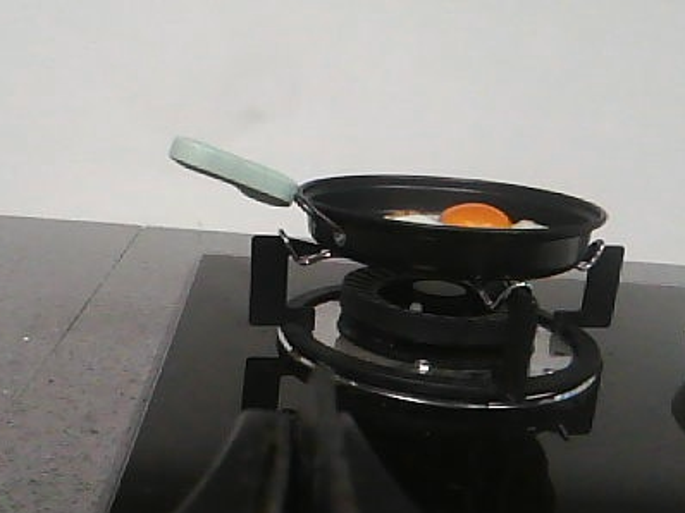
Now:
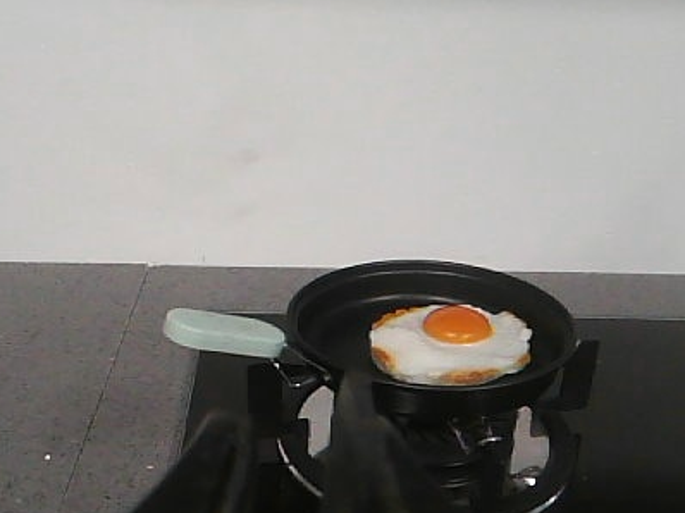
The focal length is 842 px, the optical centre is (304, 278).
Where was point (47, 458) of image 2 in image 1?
[25, 339]
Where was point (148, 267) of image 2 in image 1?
[142, 227]
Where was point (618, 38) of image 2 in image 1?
[629, 11]
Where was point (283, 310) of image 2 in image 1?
hidden
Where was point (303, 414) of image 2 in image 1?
[308, 312]
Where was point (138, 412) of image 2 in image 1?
[127, 315]
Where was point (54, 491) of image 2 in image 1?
[31, 361]
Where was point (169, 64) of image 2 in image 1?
[180, 10]
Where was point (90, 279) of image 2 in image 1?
[80, 231]
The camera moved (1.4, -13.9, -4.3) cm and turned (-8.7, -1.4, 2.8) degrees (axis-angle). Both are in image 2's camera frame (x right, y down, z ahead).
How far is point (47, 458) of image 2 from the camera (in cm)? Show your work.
Same point in image 1: (25, 339)
Lens distortion: small
Without the rotation = (25, 339) rotated by (8.7, 1.4, -2.8) degrees = (48, 224)
Parallax in y = 224 - 458 = -234 px
Pixels from centre = 224 - 278 = -54 px
Depth = (focal length * move down - pixels from centre * move ahead) / parallax = (842 * (-13.9) - (-54) * (-4.3)) / (-234) = (-11703.8 - 232.2) / (-234) = -11936 / (-234) = 51.0 cm
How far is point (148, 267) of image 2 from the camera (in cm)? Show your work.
Same point in image 1: (142, 227)
Lens distortion: small
Without the rotation = (142, 227) rotated by (8.7, 1.4, -2.8) degrees = (155, 105)
Parallax in y = 105 - 267 = -162 px
Pixels from centre = 105 - 278 = -173 px
Depth = (focal length * move down - pixels from centre * move ahead) / parallax = (842 * (-13.9) - (-173) * (-4.3)) / (-162) = (-11703.8 - 743.9) / (-162) = -12447.7 / (-162) = 76.8 cm
